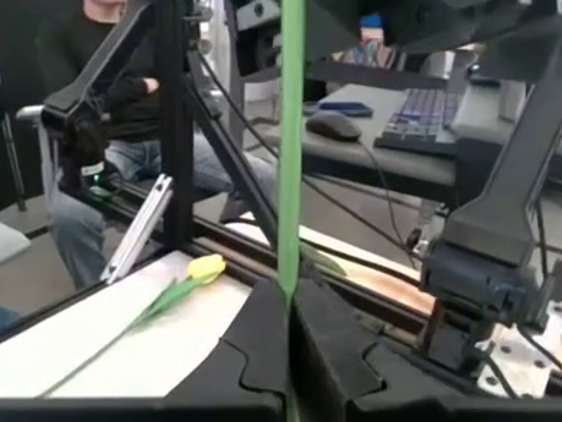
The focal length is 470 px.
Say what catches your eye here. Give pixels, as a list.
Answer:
- thin bare stem [289, 256]

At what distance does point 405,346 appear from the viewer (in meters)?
0.485

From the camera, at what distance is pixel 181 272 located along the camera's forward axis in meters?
0.586

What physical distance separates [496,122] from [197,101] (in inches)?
21.05

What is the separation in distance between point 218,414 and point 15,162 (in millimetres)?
2735

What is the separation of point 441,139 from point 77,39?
4.172 feet

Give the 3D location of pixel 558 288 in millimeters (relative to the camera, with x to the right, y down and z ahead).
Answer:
(1212, 342, 2121)

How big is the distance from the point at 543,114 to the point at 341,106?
0.749 metres

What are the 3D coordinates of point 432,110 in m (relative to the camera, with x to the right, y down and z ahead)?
(0.320, -0.213, 1.023)

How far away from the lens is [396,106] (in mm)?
1076

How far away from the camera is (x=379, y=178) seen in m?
0.849

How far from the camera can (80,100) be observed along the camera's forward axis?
72.9 cm

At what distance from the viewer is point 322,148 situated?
2.906ft

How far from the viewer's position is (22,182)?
7.966 feet

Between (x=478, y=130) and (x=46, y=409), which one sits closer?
(x=46, y=409)

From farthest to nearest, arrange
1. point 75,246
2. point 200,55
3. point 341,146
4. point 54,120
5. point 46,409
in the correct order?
point 75,246
point 341,146
point 54,120
point 200,55
point 46,409

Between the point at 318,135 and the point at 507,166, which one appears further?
the point at 318,135

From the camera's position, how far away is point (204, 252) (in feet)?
2.016
